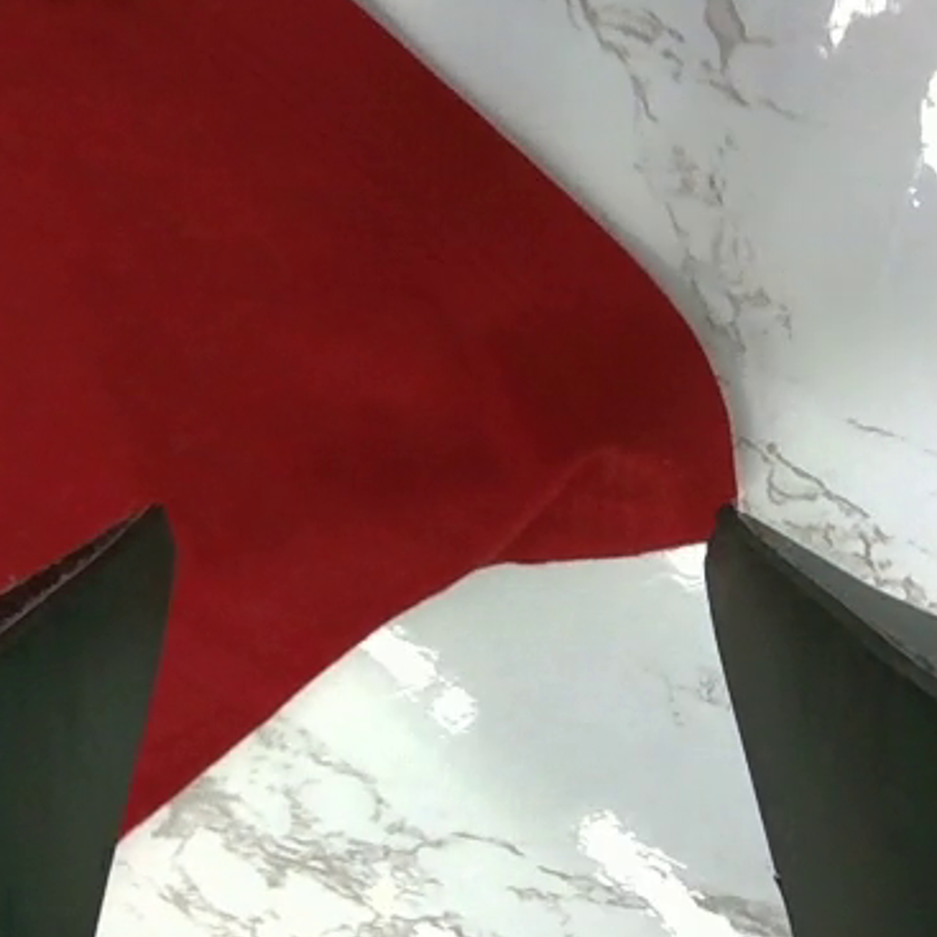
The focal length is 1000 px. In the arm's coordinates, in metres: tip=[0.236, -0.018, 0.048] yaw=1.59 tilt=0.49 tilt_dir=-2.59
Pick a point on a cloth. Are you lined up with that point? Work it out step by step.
Cloth: at (59, 218)
Going straight down, the gripper lands at: (497, 415)
Error right in the picture ≈ -0.086 m
Error up in the picture ≈ 0.032 m
Picture right, in the arm's axes = (cos(yaw), sin(yaw)) = (cos(1.59), sin(1.59)) = (-0.019, 1.000)
Picture up, in the arm's axes = (-sin(yaw), cos(yaw)) = (-1.000, -0.019)
Move = error right · picture right + error up · picture up = -0.086 · (-0.019, 1.000) + 0.032 · (-1.000, -0.019) = (-0.030, -0.087) m
New position = tip + move = (0.236, -0.018) + (-0.030, -0.087) = (0.206, -0.105) m
Length of the move = √((-0.030)² + (-0.087)²) = 0.092 m
Lined up (within 0.02 m)? 0.092 ≥ 0.02, so no
